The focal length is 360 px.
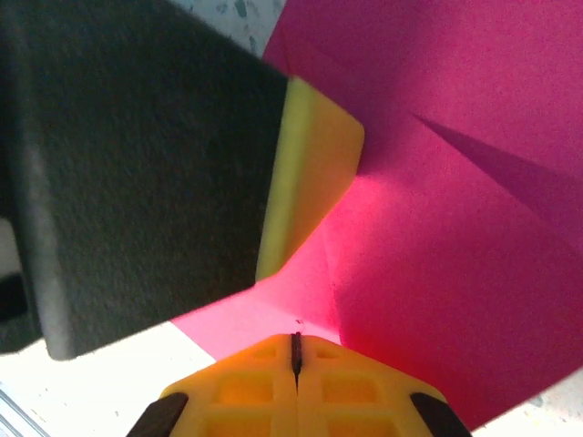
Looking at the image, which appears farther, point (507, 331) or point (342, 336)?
point (342, 336)

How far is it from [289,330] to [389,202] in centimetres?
5.4

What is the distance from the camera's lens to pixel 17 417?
9.49 inches

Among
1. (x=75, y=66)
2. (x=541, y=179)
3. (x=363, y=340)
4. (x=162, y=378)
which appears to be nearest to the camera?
(x=75, y=66)

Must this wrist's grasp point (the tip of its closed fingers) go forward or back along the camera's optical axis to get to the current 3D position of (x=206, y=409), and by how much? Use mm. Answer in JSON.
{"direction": "back", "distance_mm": 34}

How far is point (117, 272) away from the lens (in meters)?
0.05

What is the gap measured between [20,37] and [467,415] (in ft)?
0.36

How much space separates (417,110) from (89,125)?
2.60 inches

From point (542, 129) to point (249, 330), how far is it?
0.10 meters

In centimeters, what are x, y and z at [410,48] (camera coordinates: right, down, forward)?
(2.5, -3.8, 7.7)

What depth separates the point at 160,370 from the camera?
0.498ft

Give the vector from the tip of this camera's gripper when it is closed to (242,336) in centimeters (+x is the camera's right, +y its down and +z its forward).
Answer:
(-1.9, 0.5, 3.1)

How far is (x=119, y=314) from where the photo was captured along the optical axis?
0.176ft

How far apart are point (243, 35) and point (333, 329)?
0.279ft

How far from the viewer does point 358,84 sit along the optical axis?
8.3 centimetres

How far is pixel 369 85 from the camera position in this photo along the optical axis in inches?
3.25

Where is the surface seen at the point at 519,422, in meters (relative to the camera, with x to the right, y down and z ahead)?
(0.058, 0.051, 0.090)

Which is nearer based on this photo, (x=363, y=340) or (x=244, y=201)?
(x=244, y=201)

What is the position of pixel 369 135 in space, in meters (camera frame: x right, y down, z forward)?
(0.018, -0.021, 0.085)

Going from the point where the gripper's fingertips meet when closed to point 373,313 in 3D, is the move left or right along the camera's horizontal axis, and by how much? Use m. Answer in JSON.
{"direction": "right", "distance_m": 0.020}

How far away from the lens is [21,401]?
23.1 centimetres

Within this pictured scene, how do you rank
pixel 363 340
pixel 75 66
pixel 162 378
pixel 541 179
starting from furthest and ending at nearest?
1. pixel 162 378
2. pixel 363 340
3. pixel 541 179
4. pixel 75 66

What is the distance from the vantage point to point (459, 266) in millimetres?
83

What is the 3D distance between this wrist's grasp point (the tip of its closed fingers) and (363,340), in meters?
0.02

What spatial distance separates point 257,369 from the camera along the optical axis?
2.83 inches

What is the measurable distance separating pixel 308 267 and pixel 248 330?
0.119 feet

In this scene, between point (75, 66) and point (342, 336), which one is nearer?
point (75, 66)
